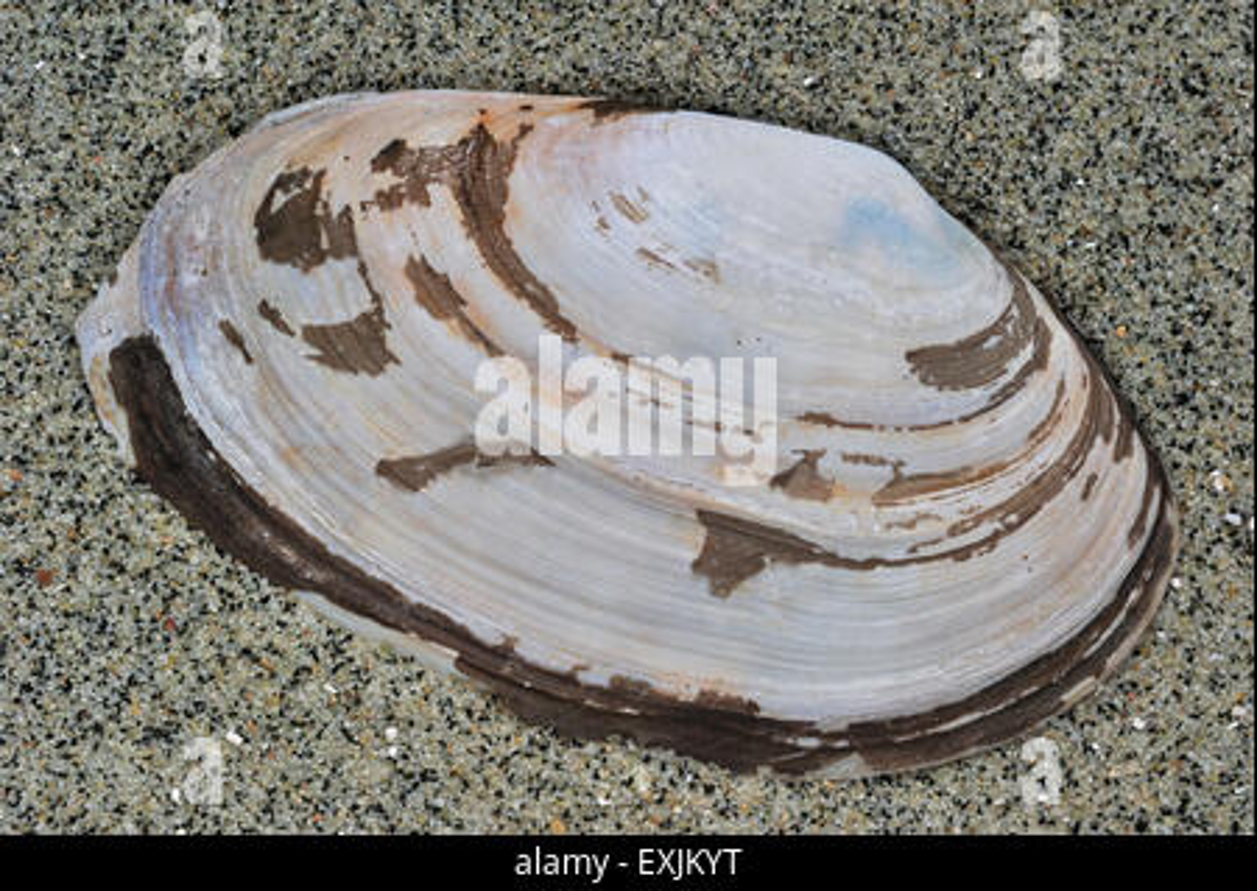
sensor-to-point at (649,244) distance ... 15.1 cm.
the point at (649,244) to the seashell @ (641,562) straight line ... 2.6 cm.
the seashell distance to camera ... 15.3 cm.
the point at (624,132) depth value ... 15.4 cm.
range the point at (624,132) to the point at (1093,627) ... 5.9 cm.
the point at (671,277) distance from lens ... 15.1 cm.
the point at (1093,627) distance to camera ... 16.1 cm.
